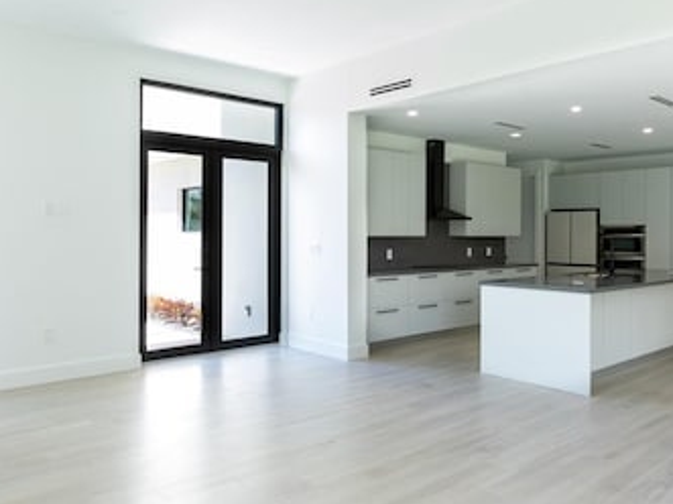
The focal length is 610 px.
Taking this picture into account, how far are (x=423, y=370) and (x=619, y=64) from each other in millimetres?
3174

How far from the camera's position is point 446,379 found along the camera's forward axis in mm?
5447

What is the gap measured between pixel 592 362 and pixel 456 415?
1.37 metres

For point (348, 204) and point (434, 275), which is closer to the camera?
point (348, 204)

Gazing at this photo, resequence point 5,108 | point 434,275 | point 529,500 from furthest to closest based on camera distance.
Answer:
point 434,275
point 5,108
point 529,500

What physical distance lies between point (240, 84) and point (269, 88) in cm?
37

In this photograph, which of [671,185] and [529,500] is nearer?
[529,500]

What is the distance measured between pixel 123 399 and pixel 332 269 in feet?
8.14

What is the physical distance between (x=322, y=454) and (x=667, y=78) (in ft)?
12.8

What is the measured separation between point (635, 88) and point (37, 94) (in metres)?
5.16

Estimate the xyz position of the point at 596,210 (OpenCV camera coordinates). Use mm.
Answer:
(4123, -666, 9348)

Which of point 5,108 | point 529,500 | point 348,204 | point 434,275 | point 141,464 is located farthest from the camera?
point 434,275

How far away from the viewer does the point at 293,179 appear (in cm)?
699

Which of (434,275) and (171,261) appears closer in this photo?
(171,261)

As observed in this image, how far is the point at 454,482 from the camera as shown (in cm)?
320

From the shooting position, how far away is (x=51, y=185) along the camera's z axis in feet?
17.9

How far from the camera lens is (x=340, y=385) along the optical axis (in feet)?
17.4

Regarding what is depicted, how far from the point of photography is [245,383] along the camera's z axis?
5367mm

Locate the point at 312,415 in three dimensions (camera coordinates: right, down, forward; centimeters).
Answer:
(-16, 116, 443)

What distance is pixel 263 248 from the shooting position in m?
7.02

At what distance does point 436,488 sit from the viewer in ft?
10.3

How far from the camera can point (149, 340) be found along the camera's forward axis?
20.5 feet

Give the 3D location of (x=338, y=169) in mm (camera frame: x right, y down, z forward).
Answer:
(36, -882, 6426)
